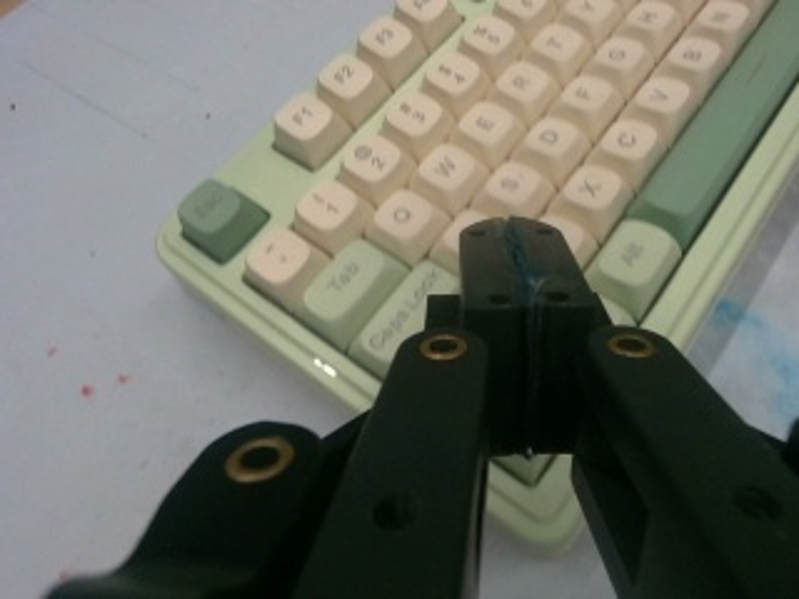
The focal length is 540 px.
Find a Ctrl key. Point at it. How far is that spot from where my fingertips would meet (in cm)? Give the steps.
Where the fingertips would meet: pixel (501, 276), depth ≈ 10.8 cm
Ctrl key: pixel (220, 218), depth ≈ 14.7 cm
Forward = object depth - fingertip depth = 14.7 - 10.8 = 3.9 cm
Right of the fingertips ≈ -7.4 cm
Down from the fingertips ≈ -1.8 cm
Distance = √(forward² + right² + down²) = √(3.9² + (-7.4)² + (-1.8)²) = 8.6 cm
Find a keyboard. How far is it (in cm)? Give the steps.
Location: (610, 118)
Edge pixels: (178, 205), (772, 205)
Size in pixels = 772 - 178 = 594 px
Real size ≈ 16.1 cm
Depth = focal length × real size / size in pixels = 540 × 16.1 / 594 = 14.6 cm
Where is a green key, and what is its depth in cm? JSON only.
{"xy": [672, 205], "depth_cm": 13.7}
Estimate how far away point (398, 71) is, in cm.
17.0
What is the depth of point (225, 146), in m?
0.215
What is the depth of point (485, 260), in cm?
10.0
